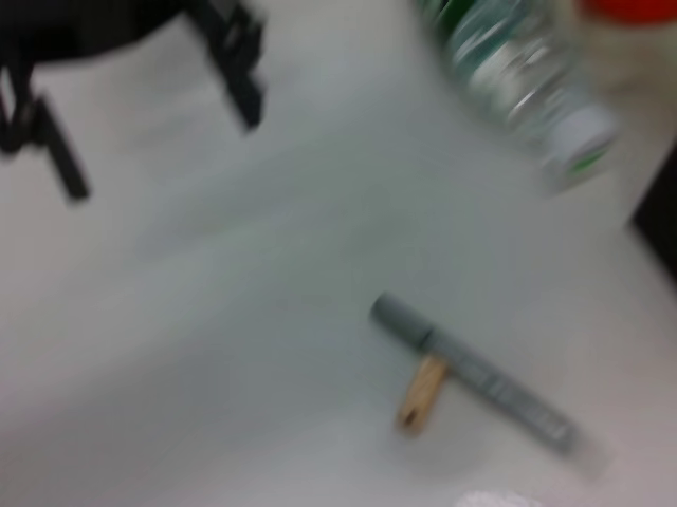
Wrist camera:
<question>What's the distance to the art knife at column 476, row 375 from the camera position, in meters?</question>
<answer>0.304</answer>
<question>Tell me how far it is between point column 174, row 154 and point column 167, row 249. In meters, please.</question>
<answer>0.065</answer>
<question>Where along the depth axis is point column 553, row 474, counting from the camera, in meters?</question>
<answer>0.291</answer>
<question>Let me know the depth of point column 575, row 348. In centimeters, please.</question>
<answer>31.3</answer>
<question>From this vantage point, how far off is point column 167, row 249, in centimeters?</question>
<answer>36.5</answer>
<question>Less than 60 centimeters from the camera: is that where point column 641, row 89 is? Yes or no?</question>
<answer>Yes.</answer>
